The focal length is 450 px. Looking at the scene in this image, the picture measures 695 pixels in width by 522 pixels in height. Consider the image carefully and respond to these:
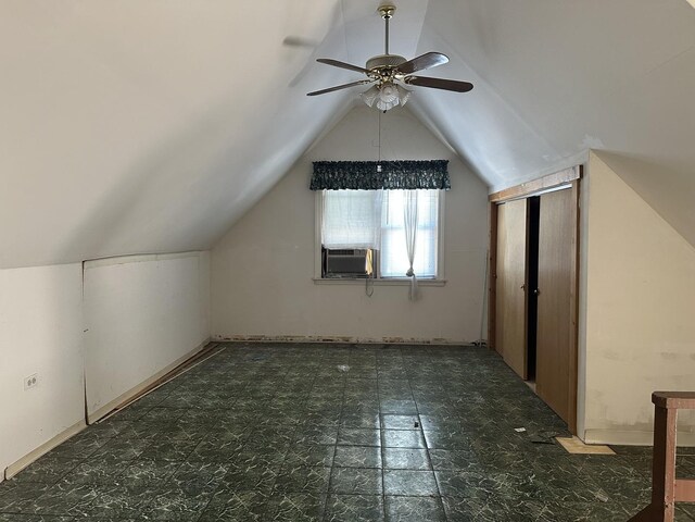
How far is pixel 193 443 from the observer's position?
303 cm

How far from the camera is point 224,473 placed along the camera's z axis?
104 inches

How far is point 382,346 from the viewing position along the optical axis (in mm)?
5648

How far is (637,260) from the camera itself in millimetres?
2961

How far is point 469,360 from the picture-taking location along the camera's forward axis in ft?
16.5

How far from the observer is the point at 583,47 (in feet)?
7.22

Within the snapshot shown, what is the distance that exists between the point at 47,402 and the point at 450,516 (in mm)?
2572

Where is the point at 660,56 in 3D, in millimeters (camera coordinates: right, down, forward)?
(1304, -852, 1859)

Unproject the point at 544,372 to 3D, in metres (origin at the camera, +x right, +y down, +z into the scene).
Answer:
(1.66, 0.94, 3.77)

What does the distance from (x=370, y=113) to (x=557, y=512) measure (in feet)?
15.2

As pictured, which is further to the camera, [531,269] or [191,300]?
[191,300]

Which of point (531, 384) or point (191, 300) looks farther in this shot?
point (191, 300)

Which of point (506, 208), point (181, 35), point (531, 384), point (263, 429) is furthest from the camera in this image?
point (506, 208)

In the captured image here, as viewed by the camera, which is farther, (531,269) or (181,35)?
(531,269)

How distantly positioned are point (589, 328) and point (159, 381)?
3.74 metres

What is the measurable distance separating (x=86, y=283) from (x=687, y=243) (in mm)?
4188

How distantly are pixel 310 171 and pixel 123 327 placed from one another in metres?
2.95

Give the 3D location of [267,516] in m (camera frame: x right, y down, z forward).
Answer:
(-0.40, 1.27, 2.23)

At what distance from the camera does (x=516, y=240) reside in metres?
4.63

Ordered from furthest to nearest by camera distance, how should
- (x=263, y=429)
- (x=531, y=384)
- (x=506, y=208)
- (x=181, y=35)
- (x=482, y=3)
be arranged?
(x=506, y=208) > (x=531, y=384) > (x=263, y=429) > (x=482, y=3) > (x=181, y=35)

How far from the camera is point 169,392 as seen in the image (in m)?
4.02

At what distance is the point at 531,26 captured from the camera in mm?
2393

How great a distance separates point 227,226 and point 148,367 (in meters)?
2.04
